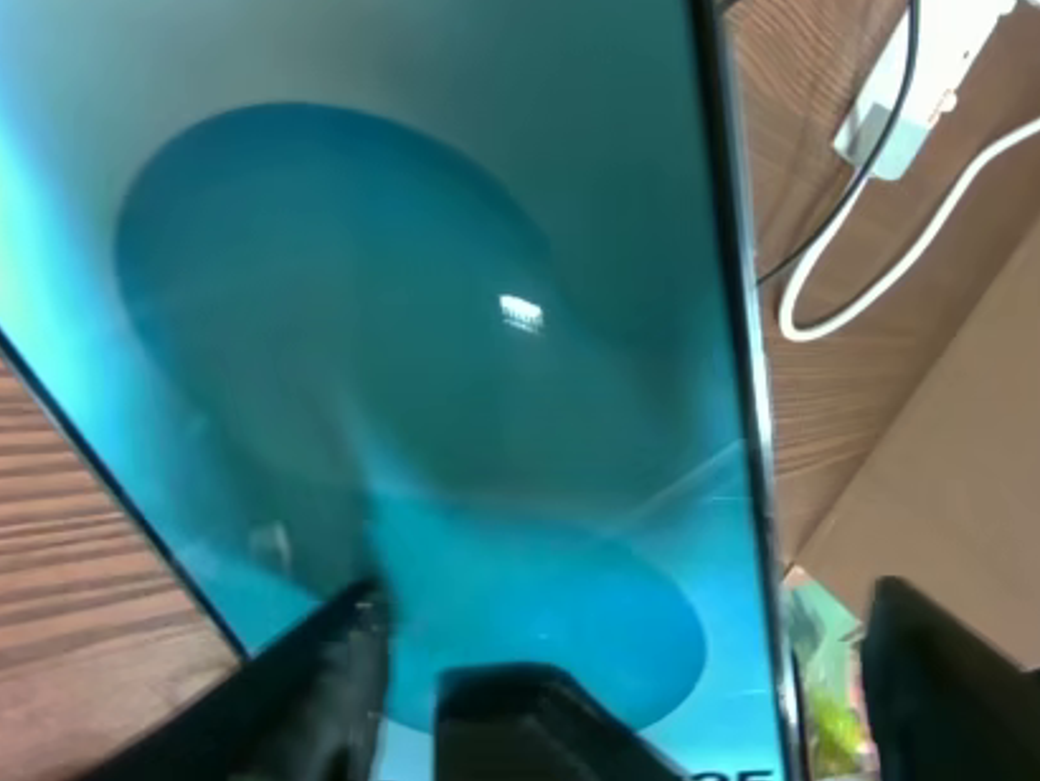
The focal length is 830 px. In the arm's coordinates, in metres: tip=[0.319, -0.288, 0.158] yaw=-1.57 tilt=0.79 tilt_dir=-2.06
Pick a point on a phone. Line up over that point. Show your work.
Phone: pixel (280, 125)
Spot straight below the gripper: (625, 619)
Error right in the picture ≈ -0.010 m
Error up in the picture ≈ 0.054 m
Picture right, in the arm's axes = (cos(yaw), sin(yaw)) = (cos(-1.57), sin(-1.57)) = (0.001, -1.000)
Picture up, in the arm's axes = (-sin(yaw), cos(yaw)) = (1.000, 0.001)
Move = error right × picture right + error up × picture up = -0.010 × (0.001, -1.000) + 0.054 × (1.000, 0.001) = (0.054, 0.010) m
New position = tip + move = (0.319, -0.288) + (0.054, 0.010) = (0.373, -0.278) m
Length of the move = √(0.054² + 0.010²) = 0.055 m
Lined up already (within 0.02 m)? 0.055 ≥ 0.02, so no
